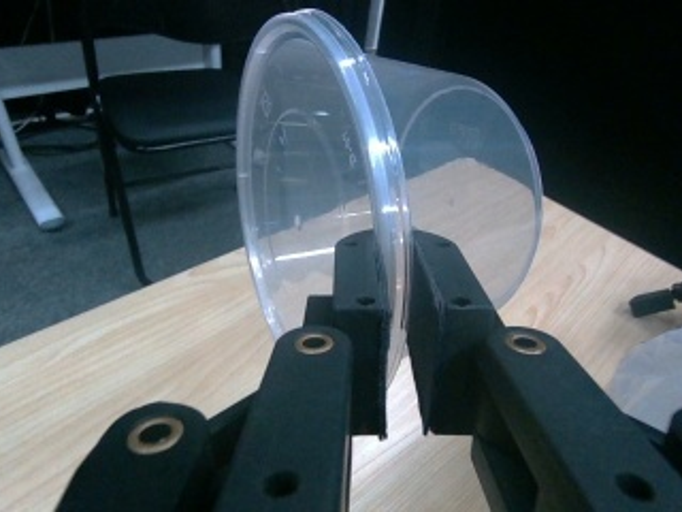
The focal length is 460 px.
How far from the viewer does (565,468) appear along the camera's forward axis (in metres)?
0.050

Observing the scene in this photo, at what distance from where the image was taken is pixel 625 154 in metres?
1.241

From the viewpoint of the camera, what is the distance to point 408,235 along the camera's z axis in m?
0.096

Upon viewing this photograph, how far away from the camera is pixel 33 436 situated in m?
0.325

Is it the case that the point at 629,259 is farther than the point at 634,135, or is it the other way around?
the point at 634,135

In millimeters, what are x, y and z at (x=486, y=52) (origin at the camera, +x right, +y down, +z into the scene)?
(466, -650, 1463)

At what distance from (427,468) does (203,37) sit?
92.9 cm

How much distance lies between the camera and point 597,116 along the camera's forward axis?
1.271m

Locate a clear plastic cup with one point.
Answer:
(399, 201)

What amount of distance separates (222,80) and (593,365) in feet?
3.964

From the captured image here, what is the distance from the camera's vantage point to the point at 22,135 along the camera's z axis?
178.7cm

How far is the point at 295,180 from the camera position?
7.71 inches

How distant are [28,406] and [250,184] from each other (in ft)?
0.891

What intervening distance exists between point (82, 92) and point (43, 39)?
24.9 centimetres

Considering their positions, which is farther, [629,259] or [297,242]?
[629,259]

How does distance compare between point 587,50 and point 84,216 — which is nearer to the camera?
point 587,50

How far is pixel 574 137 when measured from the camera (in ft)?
4.400

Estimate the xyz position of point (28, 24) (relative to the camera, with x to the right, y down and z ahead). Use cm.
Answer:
(-107.1, -79.4, 159.6)
